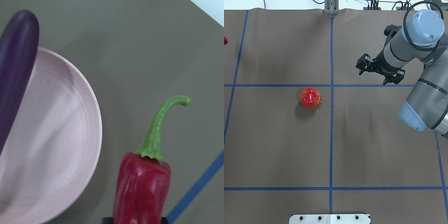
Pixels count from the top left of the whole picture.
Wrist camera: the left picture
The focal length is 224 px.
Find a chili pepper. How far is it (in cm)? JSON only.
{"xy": [141, 185], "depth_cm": 11.5}
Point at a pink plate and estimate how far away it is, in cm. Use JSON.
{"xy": [61, 151], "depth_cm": 26.4}
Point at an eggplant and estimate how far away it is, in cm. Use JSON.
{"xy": [5, 99], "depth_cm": 22.6}
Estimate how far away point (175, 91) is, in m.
0.273
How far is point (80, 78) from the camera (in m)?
0.254
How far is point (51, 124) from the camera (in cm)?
27.0
